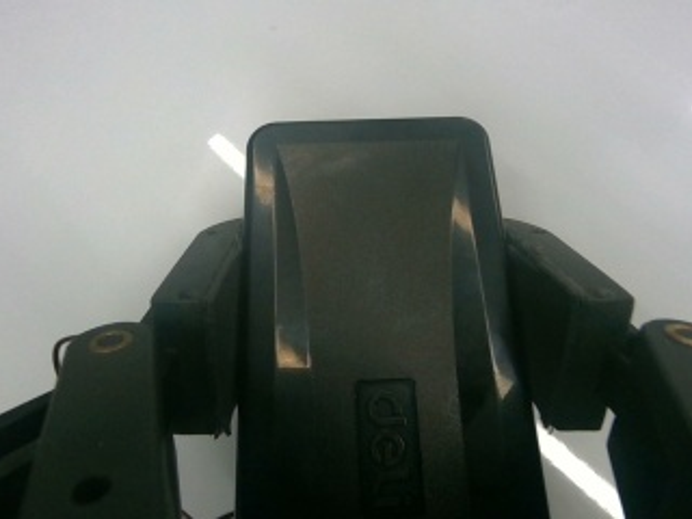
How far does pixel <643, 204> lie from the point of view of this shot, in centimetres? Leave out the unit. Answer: 12.9
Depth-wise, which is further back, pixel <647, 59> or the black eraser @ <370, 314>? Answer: pixel <647, 59>
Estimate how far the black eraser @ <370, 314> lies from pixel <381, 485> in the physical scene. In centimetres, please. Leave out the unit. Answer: 2.6
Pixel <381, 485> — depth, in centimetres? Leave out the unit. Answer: 7.0
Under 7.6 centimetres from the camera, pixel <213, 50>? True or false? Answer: False.
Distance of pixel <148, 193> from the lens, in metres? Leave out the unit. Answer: 0.131
